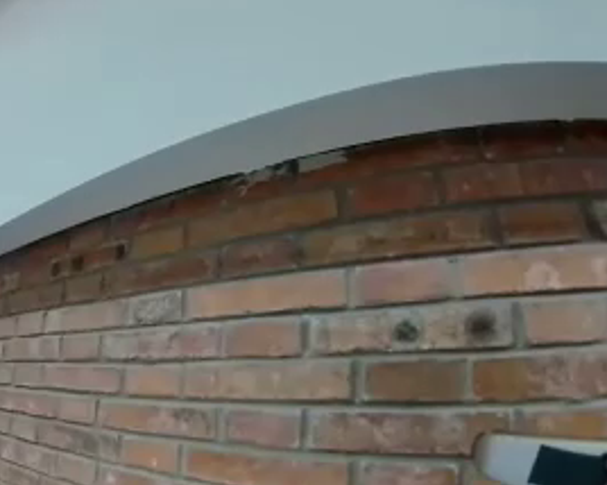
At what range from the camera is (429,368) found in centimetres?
38.0

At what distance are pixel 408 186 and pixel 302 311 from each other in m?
0.21

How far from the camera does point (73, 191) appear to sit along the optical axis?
458 millimetres

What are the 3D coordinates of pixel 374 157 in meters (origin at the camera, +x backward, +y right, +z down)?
(-0.494, 0.098, -0.117)

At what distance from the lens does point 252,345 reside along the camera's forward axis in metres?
0.44

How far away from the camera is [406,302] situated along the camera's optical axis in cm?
41.4

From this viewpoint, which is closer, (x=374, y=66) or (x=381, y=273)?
(x=374, y=66)

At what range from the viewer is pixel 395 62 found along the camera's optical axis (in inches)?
14.23

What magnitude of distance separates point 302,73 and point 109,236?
444 millimetres

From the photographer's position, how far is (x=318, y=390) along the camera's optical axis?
397 millimetres

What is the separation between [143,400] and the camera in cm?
44.9

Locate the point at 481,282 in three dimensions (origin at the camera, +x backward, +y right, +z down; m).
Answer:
(-0.402, 0.210, 0.038)

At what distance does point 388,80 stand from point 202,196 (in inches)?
12.79

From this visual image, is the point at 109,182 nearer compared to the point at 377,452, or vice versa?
the point at 377,452

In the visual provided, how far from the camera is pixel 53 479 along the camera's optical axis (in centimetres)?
42.8

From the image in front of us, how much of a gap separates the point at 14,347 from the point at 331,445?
0.73 m

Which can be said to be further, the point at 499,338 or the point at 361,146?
the point at 361,146

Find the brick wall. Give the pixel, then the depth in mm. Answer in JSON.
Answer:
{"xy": [438, 347], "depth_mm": 386}
